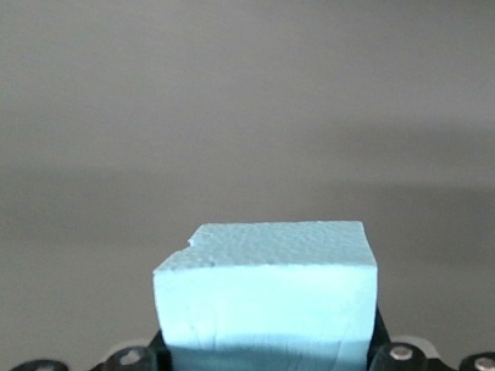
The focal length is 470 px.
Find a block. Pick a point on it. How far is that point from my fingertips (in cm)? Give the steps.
Where the fingertips would meet: at (280, 334), depth ≈ 16.4 cm
Block: at (266, 305), depth ≈ 12.1 cm
Ahead = object depth - fingertip depth = 12.1 - 16.4 = -4.3 cm
Right of the fingertips ≈ -0.1 cm
Down from the fingertips ≈ -2.4 cm
Straight-line distance = √(ahead² + right² + down²) = √((-4.3)² + (-0.1)² + (-2.4)²) = 4.9 cm
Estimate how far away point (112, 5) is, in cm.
38.1
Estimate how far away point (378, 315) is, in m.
0.138
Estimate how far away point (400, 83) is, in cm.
38.8
